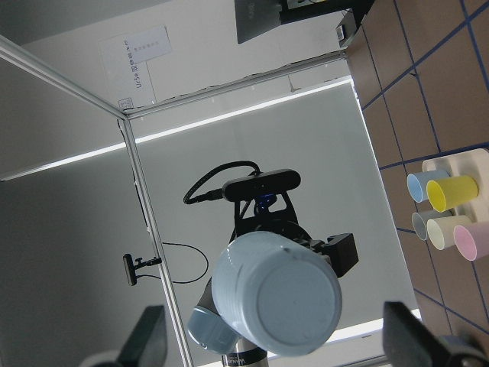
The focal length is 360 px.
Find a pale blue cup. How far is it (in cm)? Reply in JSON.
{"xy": [418, 180], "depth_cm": 89.3}
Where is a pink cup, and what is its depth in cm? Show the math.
Pixel: (471, 237)
Endpoints: (471, 224), (471, 260)
Size in pixels = 260 - 224 = 36 px
Physical size: about 7.5 cm
Depth = focal length * physical size / size in pixels = 360 * 7.5 / 36 = 75.0 cm
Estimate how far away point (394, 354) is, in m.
0.135
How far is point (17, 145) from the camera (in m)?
2.655
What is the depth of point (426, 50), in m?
0.842
